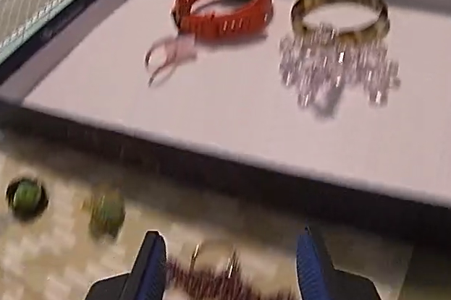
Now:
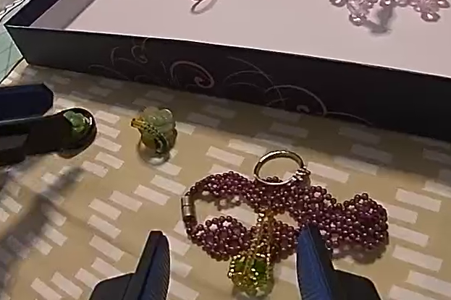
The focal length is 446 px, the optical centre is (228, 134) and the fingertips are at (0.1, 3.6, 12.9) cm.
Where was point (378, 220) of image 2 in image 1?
out of view
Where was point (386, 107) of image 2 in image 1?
[317, 204]
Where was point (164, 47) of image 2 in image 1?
[115, 136]
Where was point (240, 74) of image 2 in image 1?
[185, 163]
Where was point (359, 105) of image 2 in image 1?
[291, 201]
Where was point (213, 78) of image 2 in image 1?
[160, 163]
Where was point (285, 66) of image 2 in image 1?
[220, 167]
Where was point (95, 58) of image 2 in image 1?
[53, 130]
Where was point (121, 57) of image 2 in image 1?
[76, 136]
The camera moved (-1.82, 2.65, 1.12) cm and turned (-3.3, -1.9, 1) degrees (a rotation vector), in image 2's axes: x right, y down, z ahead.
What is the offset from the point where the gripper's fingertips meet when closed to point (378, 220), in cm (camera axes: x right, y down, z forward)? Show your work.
Match in image 1: out of view, so can't triangulate
Estimated depth ≈ 13.7 cm
Right of the camera ≈ 4.9 cm
Down from the camera ≈ 2.8 cm
From the fingertips = (right, down, depth) - fingertips = (4.9, 2.8, 13.7) - (0.1, 3.6, 12.9) = (4.8, -0.8, 0.8) cm
Between the fingers? maybe
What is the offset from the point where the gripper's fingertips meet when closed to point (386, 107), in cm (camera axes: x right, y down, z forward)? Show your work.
Match in image 1: (317, 204)
Lens distortion: small
Corrected for the turn = (317, 204) rotated by (3.3, 1.9, -1) degrees = (333, 177)
Disparity in y = 177 - 107 = 70 px
Pixels from centre = 177 - 134 = 43 px
Depth = (focal length * move down - pixels from centre * move ahead) / disparity = (446 * 2.65 - 43 * 1.12) / 70 = (1181.9 - 48.16) / 70 = 1133.74 / 70 = 16.2 cm
Right of the camera ≈ 5.9 cm
Down from the camera ≈ -1.0 cm
From the fingertips = (right, down, depth) - fingertips = (5.9, -1.0, 16.2) - (0.1, 3.6, 12.9) = (5.8, -4.6, 3.3) cm
Between the fingers? no
